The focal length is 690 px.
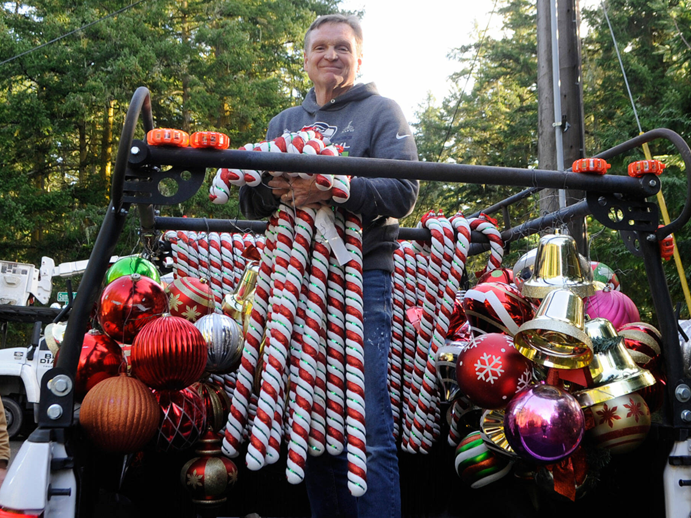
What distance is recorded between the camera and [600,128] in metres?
12.5

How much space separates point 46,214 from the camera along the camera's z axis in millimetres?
16237

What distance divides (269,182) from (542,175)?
0.83m

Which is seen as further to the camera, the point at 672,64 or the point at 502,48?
the point at 502,48

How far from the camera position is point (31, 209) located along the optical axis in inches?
613

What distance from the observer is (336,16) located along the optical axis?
2.50 m

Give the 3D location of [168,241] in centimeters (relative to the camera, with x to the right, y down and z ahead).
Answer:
(-90, -9, 354)

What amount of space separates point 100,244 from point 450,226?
1705mm

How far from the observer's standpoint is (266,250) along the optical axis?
2398mm

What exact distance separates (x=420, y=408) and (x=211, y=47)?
15.7 metres

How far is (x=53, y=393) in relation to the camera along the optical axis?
1.86 meters

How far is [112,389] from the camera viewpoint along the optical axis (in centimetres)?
211

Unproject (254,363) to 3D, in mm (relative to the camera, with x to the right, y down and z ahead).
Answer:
(-313, 361, 2391)

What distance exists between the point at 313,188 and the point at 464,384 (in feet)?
2.75

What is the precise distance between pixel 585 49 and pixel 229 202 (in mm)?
8700

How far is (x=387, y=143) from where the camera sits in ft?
7.48

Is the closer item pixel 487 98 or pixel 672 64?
pixel 672 64

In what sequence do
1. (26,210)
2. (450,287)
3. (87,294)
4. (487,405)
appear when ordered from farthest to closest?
(26,210) > (450,287) > (487,405) > (87,294)

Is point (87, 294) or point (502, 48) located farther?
point (502, 48)

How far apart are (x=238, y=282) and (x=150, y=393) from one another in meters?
1.27

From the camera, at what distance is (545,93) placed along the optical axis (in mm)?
5467

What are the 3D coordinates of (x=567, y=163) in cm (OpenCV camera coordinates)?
(168, -72, 519)

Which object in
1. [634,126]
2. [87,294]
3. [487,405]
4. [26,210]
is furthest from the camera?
[26,210]
